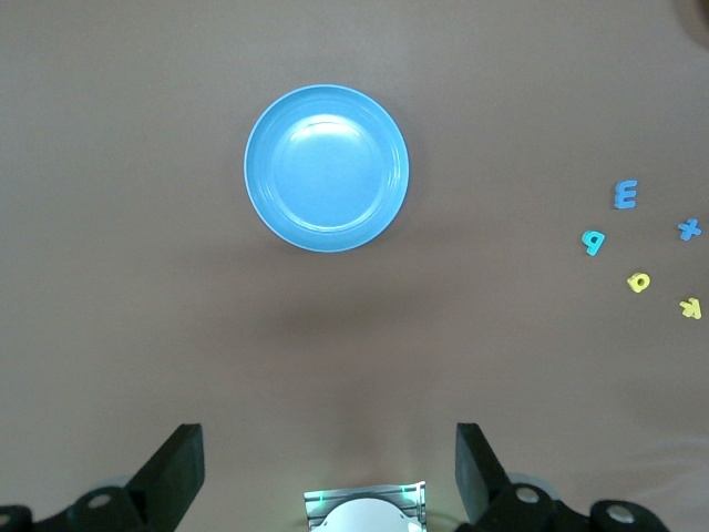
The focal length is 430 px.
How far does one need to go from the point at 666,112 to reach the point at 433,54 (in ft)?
1.01

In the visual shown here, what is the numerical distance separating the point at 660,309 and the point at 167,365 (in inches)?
27.96

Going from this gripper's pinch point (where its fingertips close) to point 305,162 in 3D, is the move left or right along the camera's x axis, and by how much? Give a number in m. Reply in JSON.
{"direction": "left", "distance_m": 0.054}

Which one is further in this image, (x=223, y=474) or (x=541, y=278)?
(x=223, y=474)

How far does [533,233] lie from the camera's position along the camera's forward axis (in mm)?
574

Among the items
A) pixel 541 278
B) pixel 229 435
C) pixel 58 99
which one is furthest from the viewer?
pixel 229 435

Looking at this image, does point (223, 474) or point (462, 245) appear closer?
point (462, 245)

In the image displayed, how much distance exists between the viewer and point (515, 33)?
503mm

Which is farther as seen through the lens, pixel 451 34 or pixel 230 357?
pixel 230 357

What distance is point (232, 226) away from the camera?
21.64 inches

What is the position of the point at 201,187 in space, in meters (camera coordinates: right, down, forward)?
(-0.196, -0.103, 0.534)

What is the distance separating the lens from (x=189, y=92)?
0.50m

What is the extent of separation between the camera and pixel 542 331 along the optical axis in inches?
24.26

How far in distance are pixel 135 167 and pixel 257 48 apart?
8.12 inches

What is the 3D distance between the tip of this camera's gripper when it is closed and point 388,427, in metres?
0.52

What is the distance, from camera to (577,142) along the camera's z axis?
0.54 m

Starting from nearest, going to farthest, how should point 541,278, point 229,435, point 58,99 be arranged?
point 58,99
point 541,278
point 229,435

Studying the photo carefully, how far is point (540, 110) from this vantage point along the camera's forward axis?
1.737 ft

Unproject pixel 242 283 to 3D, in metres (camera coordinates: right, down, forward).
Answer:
(-0.154, 0.016, 0.571)

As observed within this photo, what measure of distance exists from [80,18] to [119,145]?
13.8 cm

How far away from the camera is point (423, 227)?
1.850ft

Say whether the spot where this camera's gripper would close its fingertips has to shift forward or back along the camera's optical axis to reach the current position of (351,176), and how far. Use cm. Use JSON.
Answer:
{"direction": "forward", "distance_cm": 37.1}

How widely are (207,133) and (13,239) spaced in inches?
11.22

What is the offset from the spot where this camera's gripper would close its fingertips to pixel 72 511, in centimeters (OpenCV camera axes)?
(-5.6, -0.6, -6.5)

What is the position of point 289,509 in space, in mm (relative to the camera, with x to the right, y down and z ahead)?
(-109, 382, 683)

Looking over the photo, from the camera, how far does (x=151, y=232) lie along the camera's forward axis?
1.790 feet

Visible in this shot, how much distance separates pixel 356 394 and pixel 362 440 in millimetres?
83
